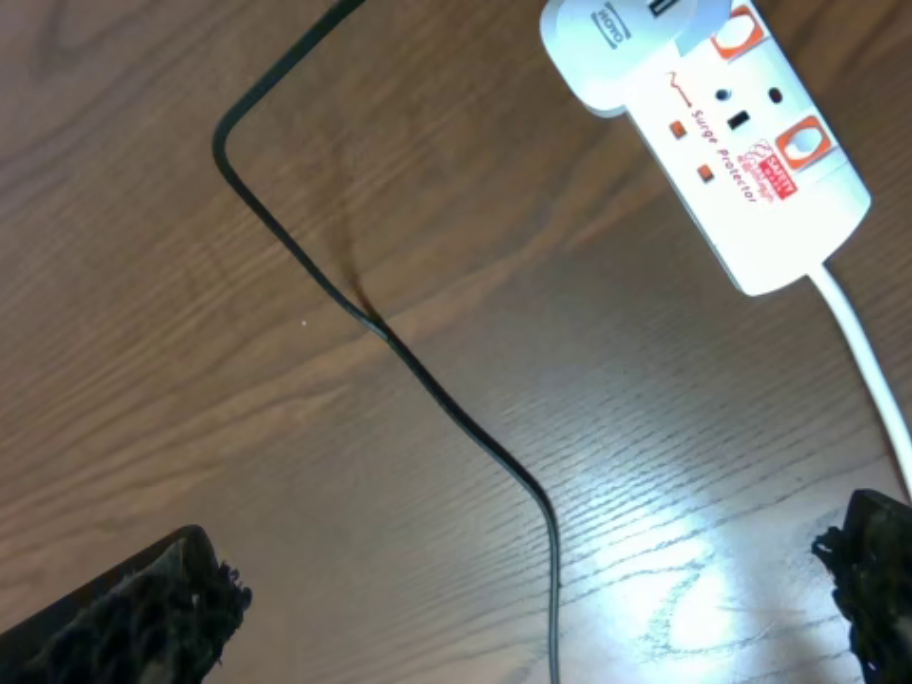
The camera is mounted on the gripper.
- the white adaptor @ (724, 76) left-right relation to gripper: right
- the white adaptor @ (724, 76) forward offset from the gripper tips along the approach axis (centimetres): 20.7
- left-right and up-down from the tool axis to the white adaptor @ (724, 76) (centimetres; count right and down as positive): 8.9, -6.4
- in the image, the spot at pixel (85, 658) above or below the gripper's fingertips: below
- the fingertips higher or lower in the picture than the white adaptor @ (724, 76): lower
